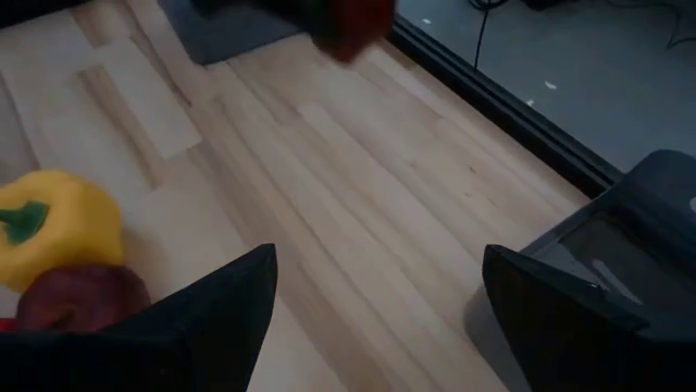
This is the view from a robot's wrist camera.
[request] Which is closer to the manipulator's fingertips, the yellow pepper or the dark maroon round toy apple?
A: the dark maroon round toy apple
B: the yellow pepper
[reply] A
